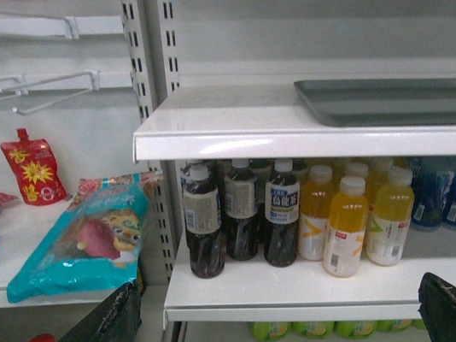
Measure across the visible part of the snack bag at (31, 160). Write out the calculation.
Physical size ≈ 17.1 cm
Edges: (17, 129), (50, 203)
Size in the image = sqrt((50 - 17)^2 + (203 - 129)^2) = 81 px
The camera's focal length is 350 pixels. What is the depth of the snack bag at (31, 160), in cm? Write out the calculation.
Distance from the camera = focal length * physical size / size in the image = 350 * 17.1 / 81 = 73.9 cm
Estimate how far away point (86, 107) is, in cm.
74.4
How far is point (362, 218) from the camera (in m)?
0.581
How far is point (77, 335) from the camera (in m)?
0.077
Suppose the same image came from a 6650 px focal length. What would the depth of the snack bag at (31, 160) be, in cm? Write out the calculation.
Distance from the camera = focal length * physical size / size in the image = 6650 * 17.1 / 81 = 1403.9 cm
